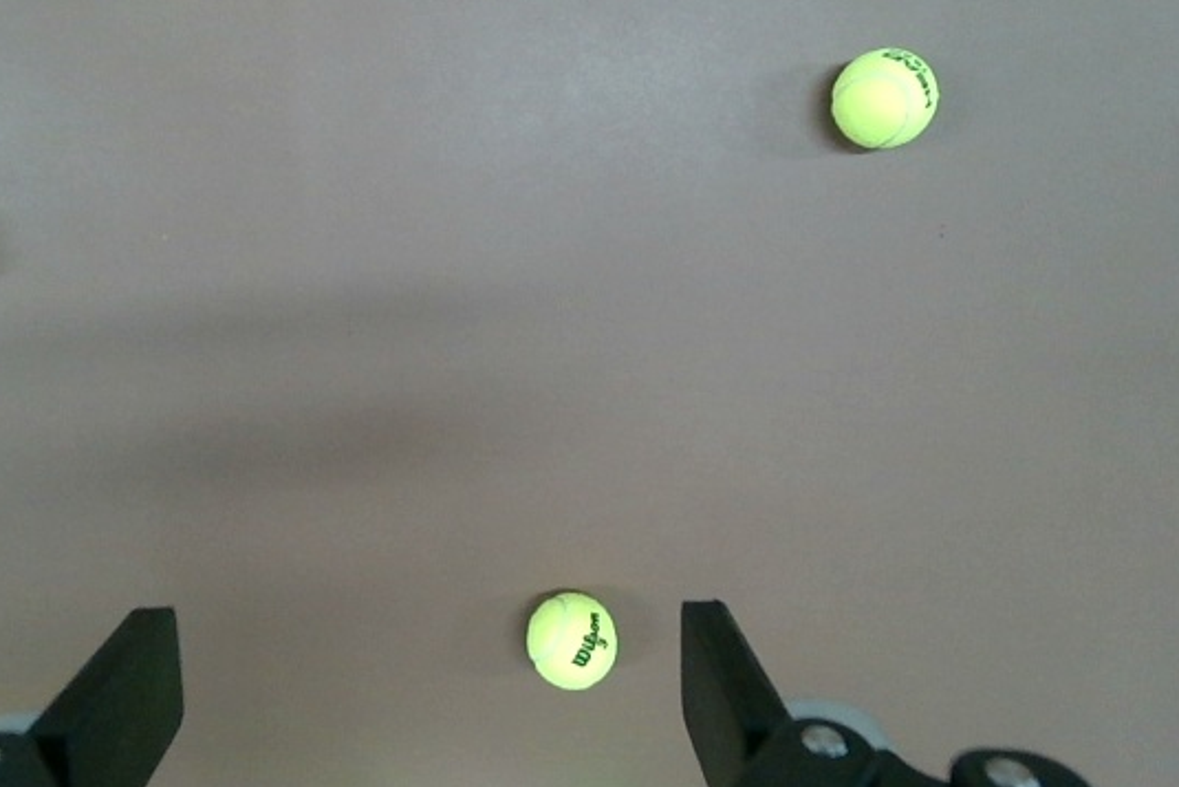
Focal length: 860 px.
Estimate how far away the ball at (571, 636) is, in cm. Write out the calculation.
True span ≈ 7.0 cm
Edge pixels: (571, 591), (571, 691)
Span in the image = 691 − 591 = 100 px
Distance from the camera = focal length × true span ÷ span in the image = 860 × 7.0 ÷ 100 = 60.2 cm
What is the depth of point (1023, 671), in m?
0.683
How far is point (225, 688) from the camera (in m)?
0.690
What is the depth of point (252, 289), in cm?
63.8
